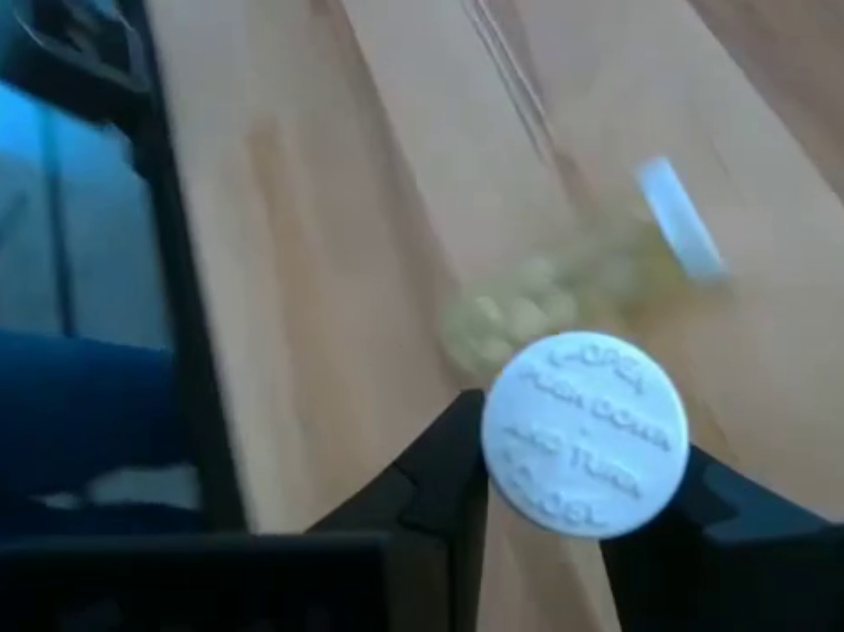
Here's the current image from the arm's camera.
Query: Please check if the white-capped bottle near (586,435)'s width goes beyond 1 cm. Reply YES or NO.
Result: YES
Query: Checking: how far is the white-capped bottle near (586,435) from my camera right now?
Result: 6.7 cm
